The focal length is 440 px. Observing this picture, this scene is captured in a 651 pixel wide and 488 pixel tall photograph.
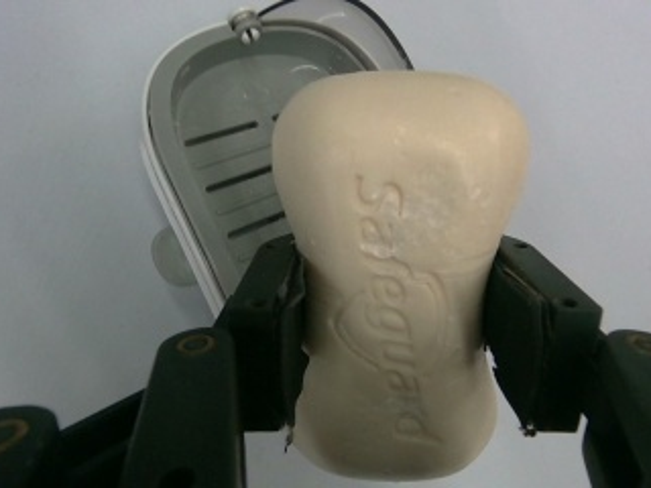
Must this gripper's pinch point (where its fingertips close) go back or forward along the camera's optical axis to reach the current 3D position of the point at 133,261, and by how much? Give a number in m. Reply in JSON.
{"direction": "forward", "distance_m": 0.068}

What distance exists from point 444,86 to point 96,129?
154 mm

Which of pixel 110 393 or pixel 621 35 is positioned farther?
pixel 621 35

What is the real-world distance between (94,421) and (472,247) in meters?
0.066

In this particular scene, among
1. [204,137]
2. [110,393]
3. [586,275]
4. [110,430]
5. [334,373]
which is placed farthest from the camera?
[586,275]

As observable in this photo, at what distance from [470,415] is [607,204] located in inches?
6.73

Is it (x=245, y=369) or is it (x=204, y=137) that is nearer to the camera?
(x=245, y=369)

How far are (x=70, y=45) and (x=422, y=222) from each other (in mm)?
178

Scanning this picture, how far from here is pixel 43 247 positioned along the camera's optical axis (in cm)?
17.7

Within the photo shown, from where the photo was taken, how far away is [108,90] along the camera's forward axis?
18.4cm

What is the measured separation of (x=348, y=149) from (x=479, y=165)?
2.2 cm

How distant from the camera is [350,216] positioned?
0.077m

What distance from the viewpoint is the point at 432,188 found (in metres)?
0.074

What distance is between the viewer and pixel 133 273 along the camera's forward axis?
17.9 centimetres

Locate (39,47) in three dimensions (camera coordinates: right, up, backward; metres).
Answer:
(-0.113, 0.078, -0.182)

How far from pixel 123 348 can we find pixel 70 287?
3.1cm

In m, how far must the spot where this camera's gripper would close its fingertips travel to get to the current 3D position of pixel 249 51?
0.084

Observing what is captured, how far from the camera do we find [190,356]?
6.7 centimetres

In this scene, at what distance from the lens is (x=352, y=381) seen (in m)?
0.086

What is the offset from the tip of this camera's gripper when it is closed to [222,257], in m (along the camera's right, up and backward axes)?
(-0.045, 0.003, -0.013)

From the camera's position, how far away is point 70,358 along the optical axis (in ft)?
0.571

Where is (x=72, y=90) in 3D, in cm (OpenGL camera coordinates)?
(-10.1, 6.1, -18.2)

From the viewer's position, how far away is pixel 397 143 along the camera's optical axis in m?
0.073

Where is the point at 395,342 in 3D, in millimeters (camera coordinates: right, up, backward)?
(13, -18, -82)

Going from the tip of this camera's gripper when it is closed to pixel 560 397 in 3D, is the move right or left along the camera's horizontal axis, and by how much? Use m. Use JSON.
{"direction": "right", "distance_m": 0.022}

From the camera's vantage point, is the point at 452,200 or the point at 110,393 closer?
the point at 452,200

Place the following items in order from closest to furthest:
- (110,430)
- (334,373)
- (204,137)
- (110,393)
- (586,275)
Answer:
(110,430), (334,373), (204,137), (110,393), (586,275)
